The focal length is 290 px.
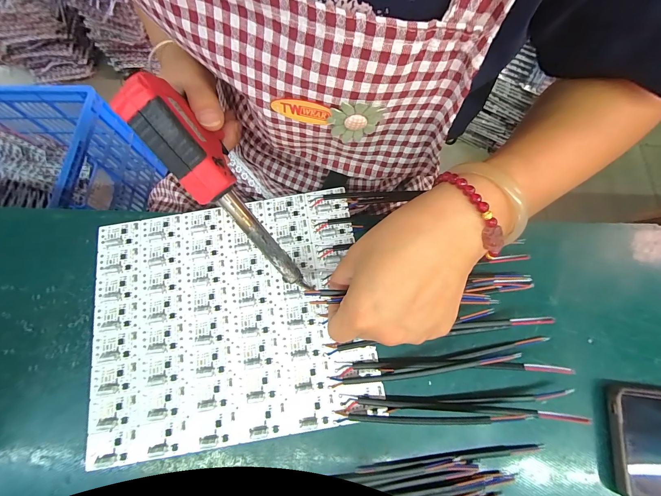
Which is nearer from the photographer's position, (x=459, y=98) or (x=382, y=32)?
(x=382, y=32)

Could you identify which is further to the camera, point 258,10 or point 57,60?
point 57,60

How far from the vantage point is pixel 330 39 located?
0.151 metres

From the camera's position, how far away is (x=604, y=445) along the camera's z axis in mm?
223

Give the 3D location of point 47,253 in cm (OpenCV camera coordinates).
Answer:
(-26.8, 0.5, 27.4)

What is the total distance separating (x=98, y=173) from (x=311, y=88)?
0.817m

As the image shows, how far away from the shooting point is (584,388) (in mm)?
232

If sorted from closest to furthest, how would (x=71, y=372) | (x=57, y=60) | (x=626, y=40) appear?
(x=626, y=40), (x=71, y=372), (x=57, y=60)

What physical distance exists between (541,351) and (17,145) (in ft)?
4.300

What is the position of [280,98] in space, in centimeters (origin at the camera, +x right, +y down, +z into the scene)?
(-3.2, -9.8, 18.9)

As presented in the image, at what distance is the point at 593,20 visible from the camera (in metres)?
0.162

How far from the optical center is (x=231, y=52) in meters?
0.175

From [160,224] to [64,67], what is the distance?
157.1 cm

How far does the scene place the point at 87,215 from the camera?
28.5 centimetres

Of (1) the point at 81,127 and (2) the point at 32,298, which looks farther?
(1) the point at 81,127

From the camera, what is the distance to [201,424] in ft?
0.762

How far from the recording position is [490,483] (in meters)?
0.214

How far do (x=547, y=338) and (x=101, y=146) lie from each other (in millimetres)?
981

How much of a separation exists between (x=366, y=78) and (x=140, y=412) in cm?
29.8

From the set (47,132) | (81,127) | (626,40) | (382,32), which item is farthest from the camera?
(47,132)

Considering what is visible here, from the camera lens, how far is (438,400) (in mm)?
232

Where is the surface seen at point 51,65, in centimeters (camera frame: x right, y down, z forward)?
(-118.7, -77.8, 123.0)

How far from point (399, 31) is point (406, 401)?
25.0 cm
